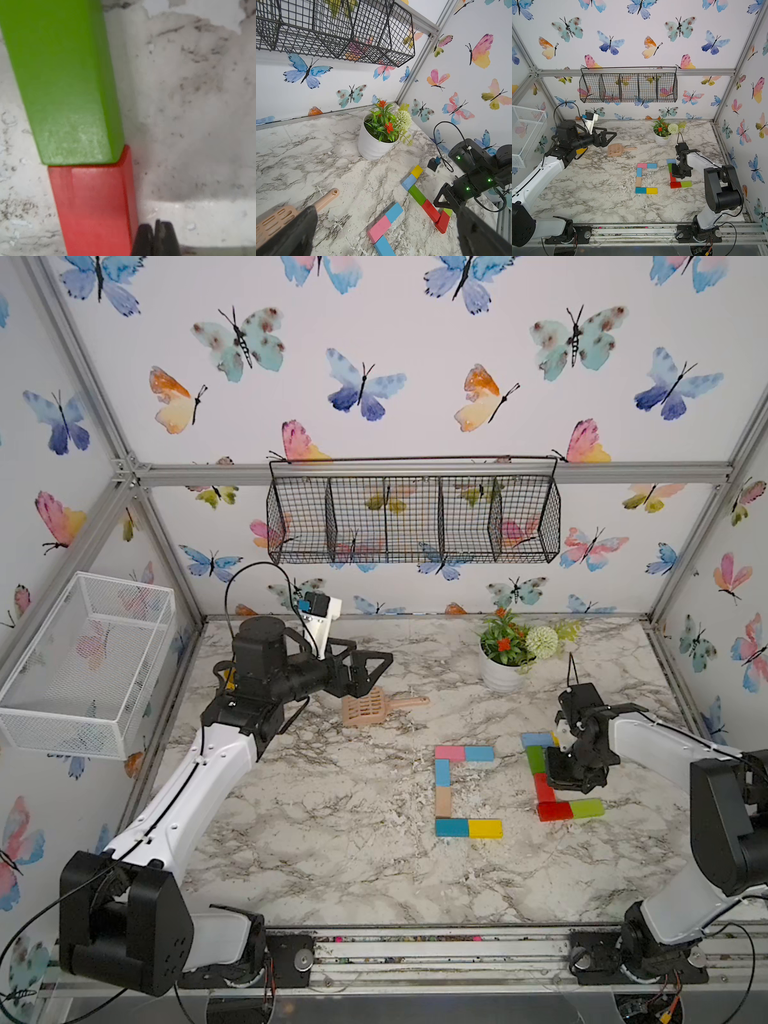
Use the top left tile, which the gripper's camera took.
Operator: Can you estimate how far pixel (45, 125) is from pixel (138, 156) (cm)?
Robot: 3.9 cm.
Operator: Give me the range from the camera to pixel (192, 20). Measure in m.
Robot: 0.077 m.
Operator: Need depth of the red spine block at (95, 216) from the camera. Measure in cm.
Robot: 10.2 cm.
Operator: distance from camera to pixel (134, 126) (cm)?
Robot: 9.8 cm.
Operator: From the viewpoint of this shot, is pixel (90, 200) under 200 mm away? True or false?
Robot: True.
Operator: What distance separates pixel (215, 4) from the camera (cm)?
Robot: 7.3 cm.
